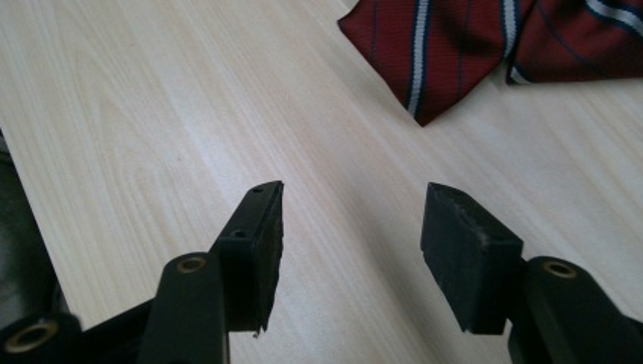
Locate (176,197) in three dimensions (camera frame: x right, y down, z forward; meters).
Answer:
(-0.077, 0.009, 0.176)

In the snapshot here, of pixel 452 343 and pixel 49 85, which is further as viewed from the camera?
pixel 49 85

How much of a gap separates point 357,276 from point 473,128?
0.287 feet

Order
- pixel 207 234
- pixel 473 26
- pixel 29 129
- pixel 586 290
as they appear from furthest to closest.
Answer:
pixel 29 129, pixel 207 234, pixel 473 26, pixel 586 290

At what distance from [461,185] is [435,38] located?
0.214 feet

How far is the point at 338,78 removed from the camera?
169mm

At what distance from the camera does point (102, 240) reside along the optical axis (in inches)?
7.13

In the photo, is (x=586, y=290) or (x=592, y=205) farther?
(x=592, y=205)

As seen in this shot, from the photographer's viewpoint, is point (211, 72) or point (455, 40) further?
point (211, 72)

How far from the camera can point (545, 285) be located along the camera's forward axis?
6.2cm

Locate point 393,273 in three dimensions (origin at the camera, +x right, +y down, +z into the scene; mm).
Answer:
(33, 42, 149)

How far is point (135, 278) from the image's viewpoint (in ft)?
0.570

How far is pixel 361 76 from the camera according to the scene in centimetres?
16.7

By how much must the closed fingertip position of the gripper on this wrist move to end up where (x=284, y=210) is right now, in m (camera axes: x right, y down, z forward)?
(-0.027, 0.007, 0.052)

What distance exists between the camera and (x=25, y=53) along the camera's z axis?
0.703 feet

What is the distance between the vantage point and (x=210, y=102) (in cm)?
18.1

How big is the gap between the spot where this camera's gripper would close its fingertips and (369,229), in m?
0.047

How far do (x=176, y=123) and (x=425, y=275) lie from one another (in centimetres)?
15.2

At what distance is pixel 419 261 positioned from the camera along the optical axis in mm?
148

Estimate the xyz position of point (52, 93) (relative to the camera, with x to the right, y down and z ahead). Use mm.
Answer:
(-168, -55, 205)

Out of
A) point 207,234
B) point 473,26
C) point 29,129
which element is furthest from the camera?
point 29,129

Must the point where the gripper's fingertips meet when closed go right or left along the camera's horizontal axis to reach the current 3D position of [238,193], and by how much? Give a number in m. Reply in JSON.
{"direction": "left", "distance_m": 0.051}

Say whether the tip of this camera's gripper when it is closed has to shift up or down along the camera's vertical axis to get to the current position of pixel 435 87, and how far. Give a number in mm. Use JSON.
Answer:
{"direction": "up", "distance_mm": 48}

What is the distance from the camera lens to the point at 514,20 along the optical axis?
134mm

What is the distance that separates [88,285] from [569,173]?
0.802 ft

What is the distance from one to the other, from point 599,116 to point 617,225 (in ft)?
0.155

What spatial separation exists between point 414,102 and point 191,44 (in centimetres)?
13.1
